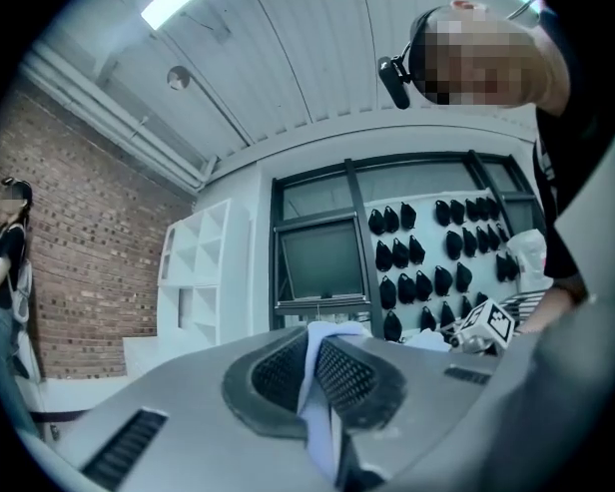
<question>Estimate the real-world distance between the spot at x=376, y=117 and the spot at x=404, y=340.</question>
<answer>215 centimeters</answer>
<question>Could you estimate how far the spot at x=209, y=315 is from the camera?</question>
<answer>93 centimeters</answer>
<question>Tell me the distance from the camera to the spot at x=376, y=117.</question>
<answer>122 centimeters</answer>
